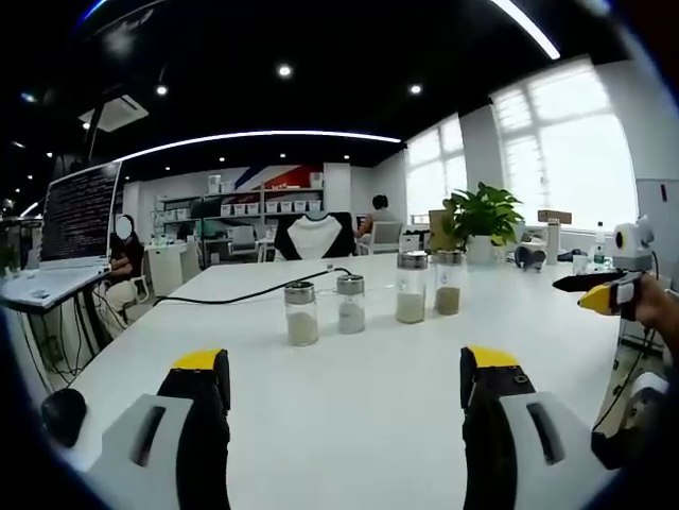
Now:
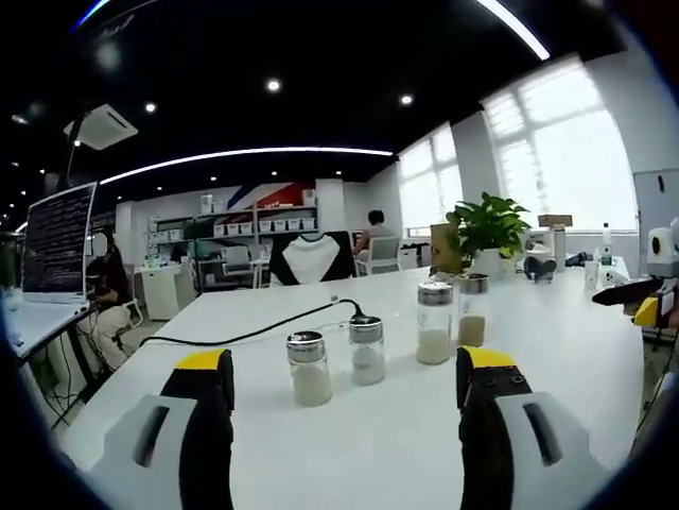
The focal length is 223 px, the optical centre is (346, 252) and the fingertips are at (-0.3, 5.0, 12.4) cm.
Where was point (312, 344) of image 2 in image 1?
[304, 289]
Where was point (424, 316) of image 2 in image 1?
[404, 281]
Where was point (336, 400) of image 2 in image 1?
[322, 342]
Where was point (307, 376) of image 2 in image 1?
[298, 320]
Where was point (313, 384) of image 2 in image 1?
[303, 327]
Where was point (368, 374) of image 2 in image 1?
[350, 323]
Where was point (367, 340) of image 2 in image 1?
[350, 292]
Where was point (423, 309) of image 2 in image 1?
[403, 274]
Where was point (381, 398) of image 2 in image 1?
[362, 346]
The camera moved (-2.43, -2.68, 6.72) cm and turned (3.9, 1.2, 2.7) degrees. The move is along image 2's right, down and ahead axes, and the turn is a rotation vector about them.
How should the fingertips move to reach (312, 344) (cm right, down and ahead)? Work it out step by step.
Match in image 1: (304, 289)
Lens distortion: too large to triangulate
Estimated depth ~ 22.5 cm
Right of the camera ~ -3.6 cm
Down from the camera ~ 9.8 cm
Offset = (right, down, depth) - fingertips = (-3.6, 9.8, 22.5) - (-0.3, 5.0, 12.4) = (-3.3, 4.8, 10.1) cm
If I closed now, would that point be between the fingertips? no
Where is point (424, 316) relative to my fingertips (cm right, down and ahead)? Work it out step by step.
Match in image 1: (404, 281)
Lens distortion: too large to triangulate
Estimated depth ~ 30.1 cm
Right of the camera ~ 11.4 cm
Down from the camera ~ 9.2 cm
Offset = (right, down, depth) - fingertips = (11.4, 9.2, 30.1) - (-0.3, 5.0, 12.4) = (11.7, 4.2, 17.7) cm
If I closed now, would that point be between the fingertips? no
